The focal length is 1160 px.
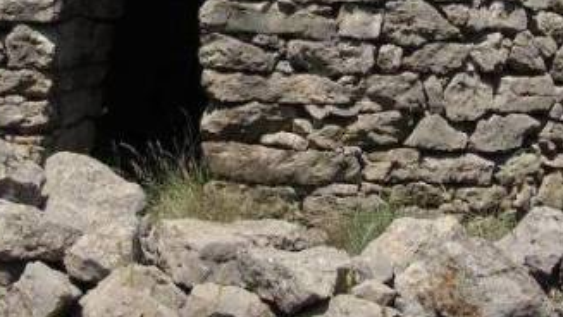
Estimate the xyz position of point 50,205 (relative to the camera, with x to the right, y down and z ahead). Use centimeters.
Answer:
(-78, 16, 391)

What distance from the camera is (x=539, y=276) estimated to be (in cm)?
331

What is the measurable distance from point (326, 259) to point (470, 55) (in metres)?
3.71

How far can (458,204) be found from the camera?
695cm

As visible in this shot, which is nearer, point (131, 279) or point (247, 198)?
point (131, 279)

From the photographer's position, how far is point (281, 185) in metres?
6.98

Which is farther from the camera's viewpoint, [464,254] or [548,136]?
[548,136]

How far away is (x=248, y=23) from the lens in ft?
22.5

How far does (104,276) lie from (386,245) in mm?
891

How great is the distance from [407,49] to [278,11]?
792 mm

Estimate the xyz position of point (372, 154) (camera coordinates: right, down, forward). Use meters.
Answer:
(0.54, -0.03, 6.95)

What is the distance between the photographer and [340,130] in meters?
6.89

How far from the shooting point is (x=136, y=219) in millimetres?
3825

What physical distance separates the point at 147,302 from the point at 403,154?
12.2 feet

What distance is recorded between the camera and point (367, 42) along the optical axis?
6801 mm

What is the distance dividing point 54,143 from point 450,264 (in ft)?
16.3

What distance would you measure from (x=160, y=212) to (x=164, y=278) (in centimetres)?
302

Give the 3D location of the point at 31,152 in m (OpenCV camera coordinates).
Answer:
(-1.62, -0.04, 7.43)

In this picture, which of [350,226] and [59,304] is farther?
[350,226]

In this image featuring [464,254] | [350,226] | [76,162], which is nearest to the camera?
[464,254]

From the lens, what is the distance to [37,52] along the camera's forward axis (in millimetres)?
7439

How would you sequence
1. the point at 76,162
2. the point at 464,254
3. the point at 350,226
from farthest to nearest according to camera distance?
the point at 350,226
the point at 76,162
the point at 464,254

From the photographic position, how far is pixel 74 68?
7.92 meters
